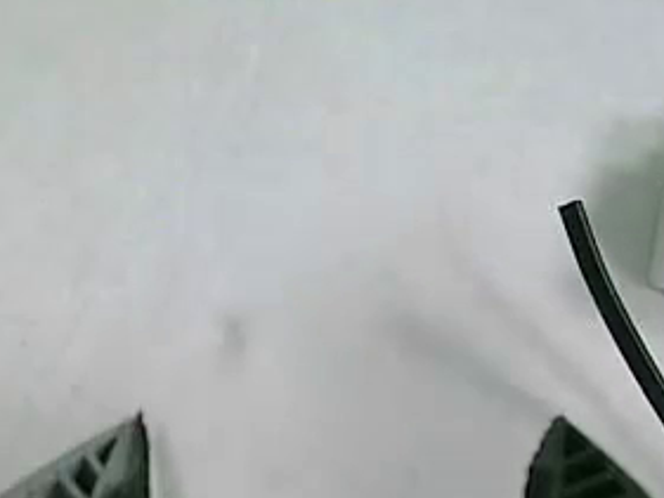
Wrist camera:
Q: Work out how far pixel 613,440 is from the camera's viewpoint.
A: 9.8 in.
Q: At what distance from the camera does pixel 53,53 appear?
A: 11.6 in.
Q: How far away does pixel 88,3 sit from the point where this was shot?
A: 12.2 in.
